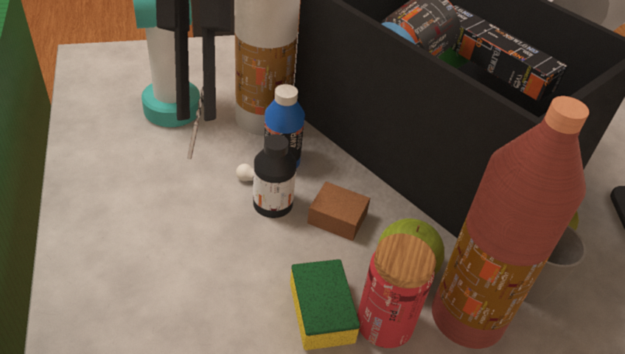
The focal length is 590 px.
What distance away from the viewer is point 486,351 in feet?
2.180

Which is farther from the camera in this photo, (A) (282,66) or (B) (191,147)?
(A) (282,66)

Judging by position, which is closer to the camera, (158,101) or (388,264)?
(388,264)

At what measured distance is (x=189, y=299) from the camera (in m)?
0.681

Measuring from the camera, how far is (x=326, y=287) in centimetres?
66.3

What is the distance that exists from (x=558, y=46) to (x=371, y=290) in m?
0.470

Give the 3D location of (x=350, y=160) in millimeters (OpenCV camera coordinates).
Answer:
(57, -25, 875)

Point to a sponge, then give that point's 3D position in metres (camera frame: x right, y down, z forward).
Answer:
(323, 304), at (0.013, 0.141, 0.647)

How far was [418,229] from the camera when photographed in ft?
2.235

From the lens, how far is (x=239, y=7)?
768mm

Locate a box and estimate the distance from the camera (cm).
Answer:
(338, 211), 75.5 cm

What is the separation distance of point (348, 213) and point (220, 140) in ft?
0.813

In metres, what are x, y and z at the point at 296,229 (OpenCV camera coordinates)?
(-0.021, 0.069, 0.770)

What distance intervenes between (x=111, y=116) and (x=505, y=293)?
628 mm

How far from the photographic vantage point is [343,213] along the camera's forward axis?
0.753m

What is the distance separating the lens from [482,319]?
62.5cm

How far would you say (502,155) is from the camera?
529mm

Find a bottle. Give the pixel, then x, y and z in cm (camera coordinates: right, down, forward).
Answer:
[274, 178], at (-4.7, 0.1, 72.8)

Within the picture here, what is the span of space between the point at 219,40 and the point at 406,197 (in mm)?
487

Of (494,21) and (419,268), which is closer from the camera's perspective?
(419,268)
